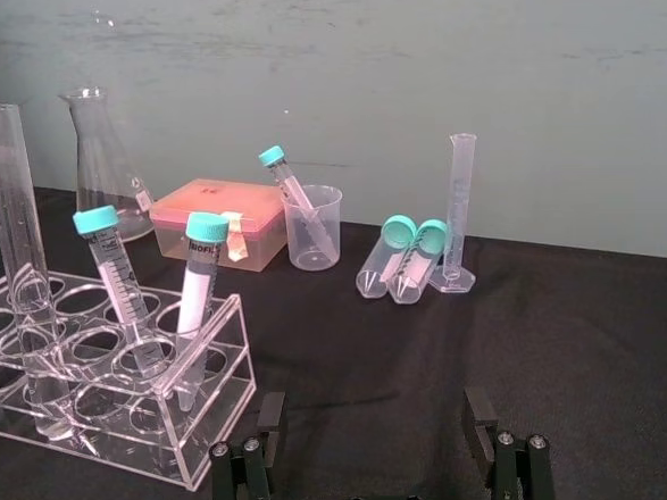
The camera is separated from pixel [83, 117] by 439 millimeters.
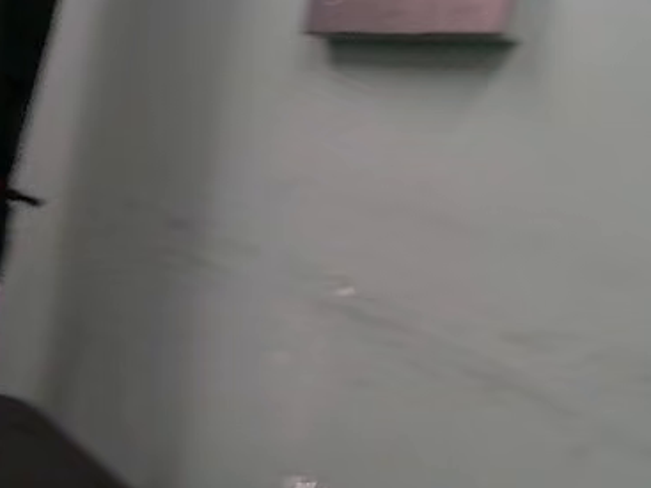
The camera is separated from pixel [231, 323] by 968 millimeters.
